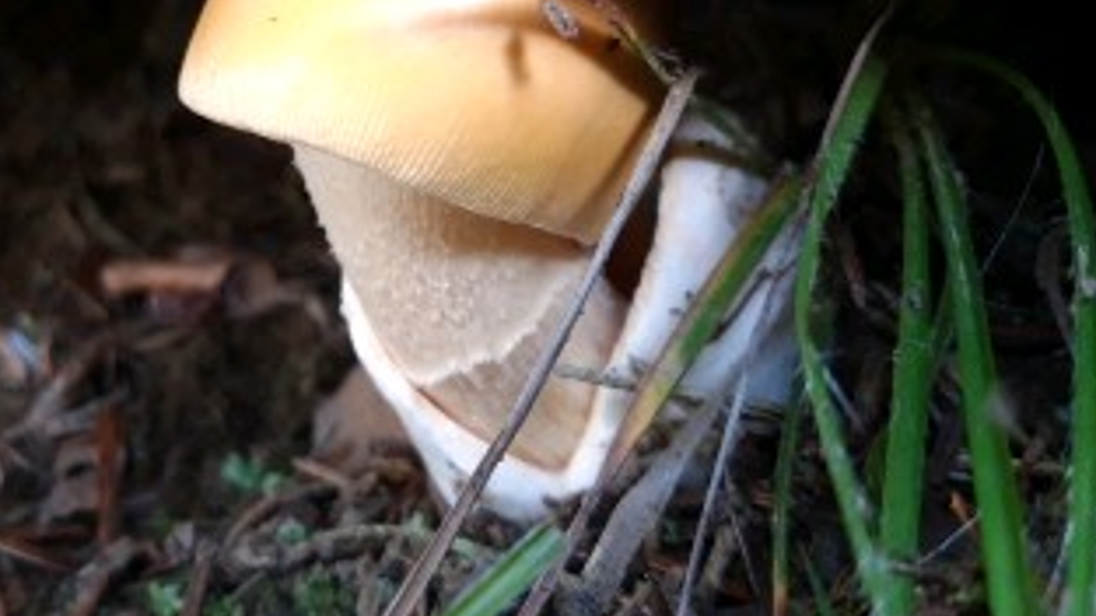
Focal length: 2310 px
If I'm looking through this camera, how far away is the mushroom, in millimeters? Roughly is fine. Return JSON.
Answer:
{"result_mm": 270}
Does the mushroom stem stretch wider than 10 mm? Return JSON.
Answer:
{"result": true}
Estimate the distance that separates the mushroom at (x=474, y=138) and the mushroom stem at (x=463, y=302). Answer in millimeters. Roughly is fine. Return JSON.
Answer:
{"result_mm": 43}
